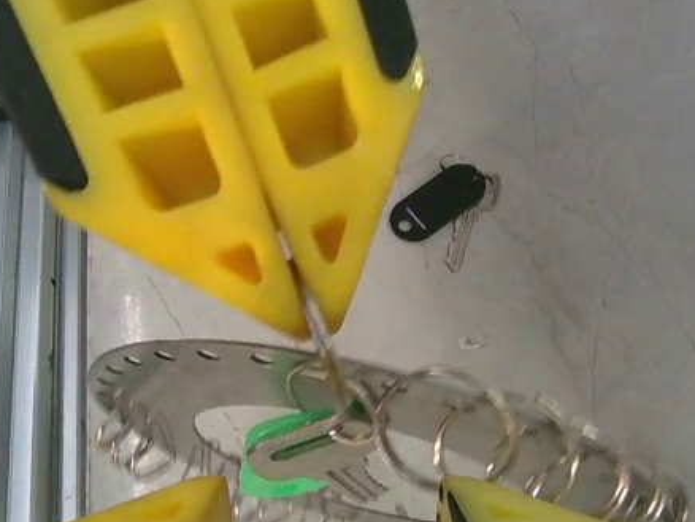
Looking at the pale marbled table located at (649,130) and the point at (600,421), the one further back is the pale marbled table located at (649,130).
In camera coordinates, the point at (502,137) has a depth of 30.4 centimeters.
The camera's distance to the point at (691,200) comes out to 28.6 centimeters.
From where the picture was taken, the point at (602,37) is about 32.6 centimeters away.
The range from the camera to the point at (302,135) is 8.6 centimeters.
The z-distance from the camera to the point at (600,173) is 29.3 centimeters.
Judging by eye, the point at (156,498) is 8.1 centimeters from the camera.
